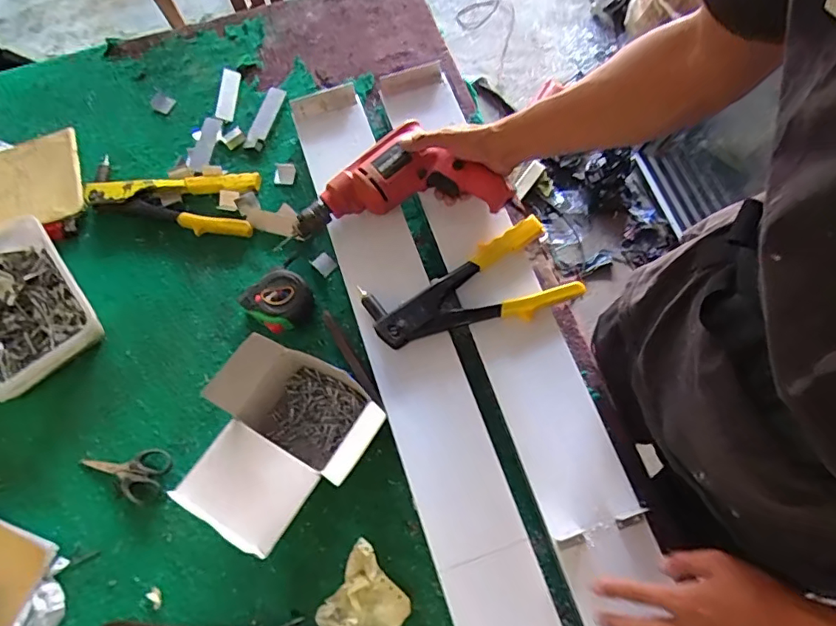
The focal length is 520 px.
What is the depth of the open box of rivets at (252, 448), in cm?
57.4
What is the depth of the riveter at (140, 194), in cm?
74.8
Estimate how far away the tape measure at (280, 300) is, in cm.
68.0
